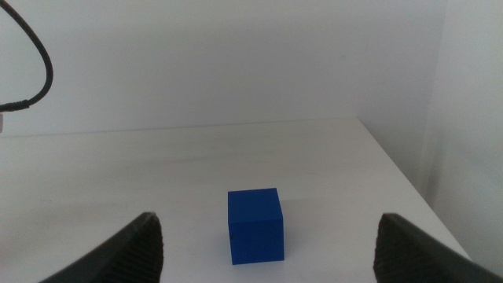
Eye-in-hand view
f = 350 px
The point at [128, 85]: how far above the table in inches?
around 3.5 in
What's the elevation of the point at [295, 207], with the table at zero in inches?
around 0.0 in
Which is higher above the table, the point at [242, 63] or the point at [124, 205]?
the point at [242, 63]
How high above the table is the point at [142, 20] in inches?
around 7.7 in
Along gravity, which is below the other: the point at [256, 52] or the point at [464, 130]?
the point at [464, 130]
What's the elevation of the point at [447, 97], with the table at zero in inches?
around 1.9 in
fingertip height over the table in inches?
around 6.4 in
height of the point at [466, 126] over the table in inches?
around 0.9 in
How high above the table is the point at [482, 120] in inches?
around 1.8 in
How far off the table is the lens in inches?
around 9.4 in
